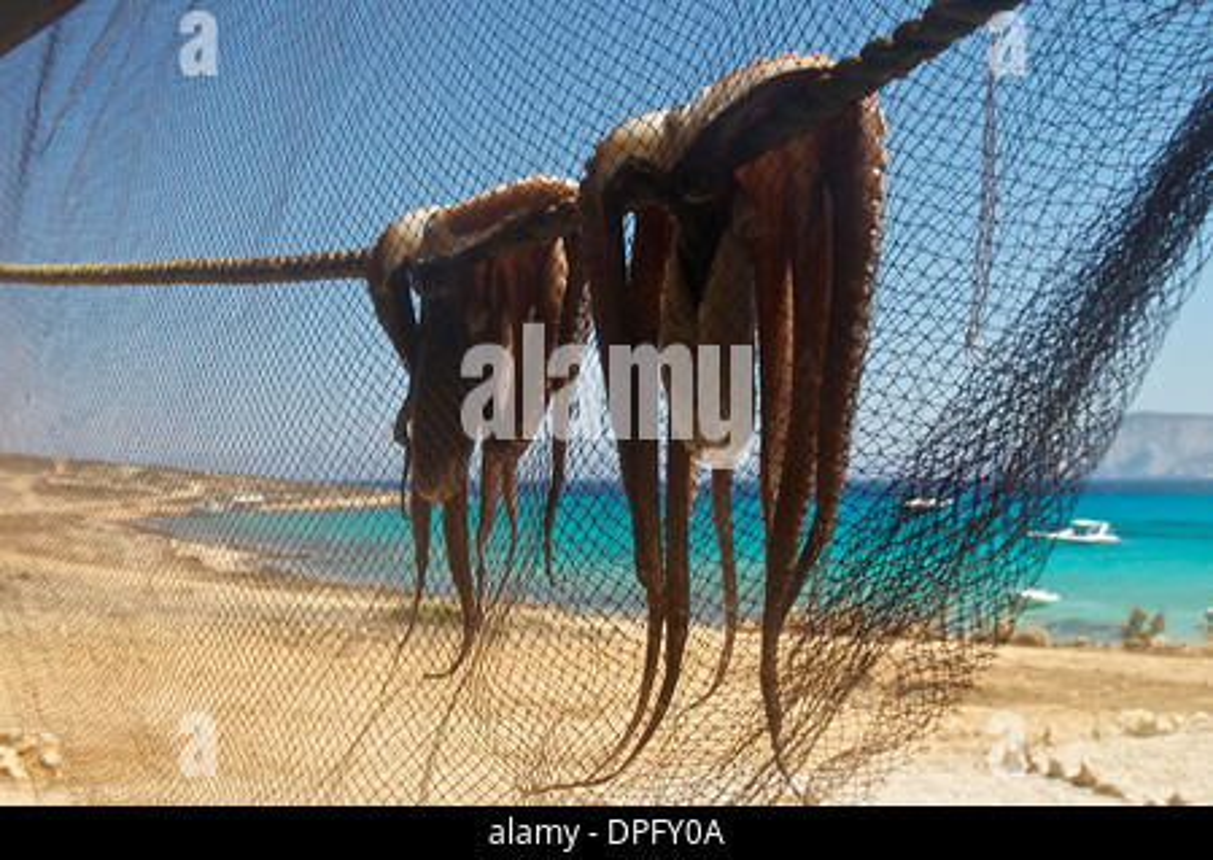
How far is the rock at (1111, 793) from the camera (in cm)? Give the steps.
Edges: (1092, 788), (1128, 797)
Physical size ≈ 23.7 cm
Size in the image = √((1128 - 1092)² + (797 - 788)²) = 37 px
Focal length ≈ 900 px
Depth = focal length × physical size / size in the image = 900 × 23.7 / 37 = 576.5 cm
